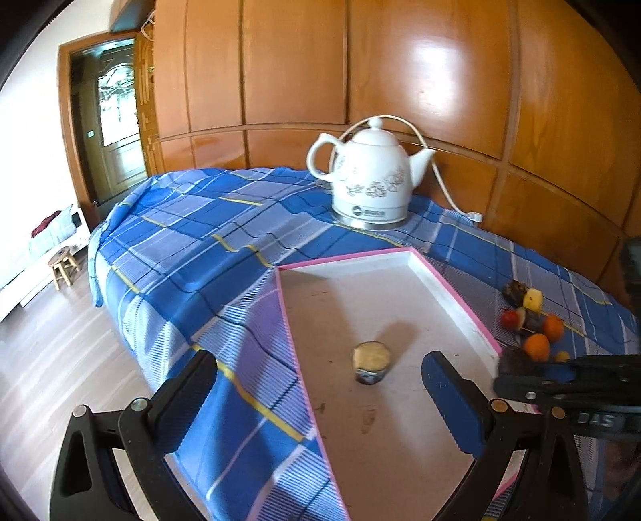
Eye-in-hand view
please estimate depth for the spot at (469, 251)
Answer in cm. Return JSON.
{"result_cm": 37.1}

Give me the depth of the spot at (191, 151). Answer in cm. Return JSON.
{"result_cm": 90.0}

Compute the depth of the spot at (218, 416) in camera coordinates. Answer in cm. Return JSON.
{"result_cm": 16.8}

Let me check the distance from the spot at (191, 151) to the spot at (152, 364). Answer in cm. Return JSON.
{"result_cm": 103.2}

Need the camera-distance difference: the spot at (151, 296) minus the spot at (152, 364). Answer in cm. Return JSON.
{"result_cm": 4.8}

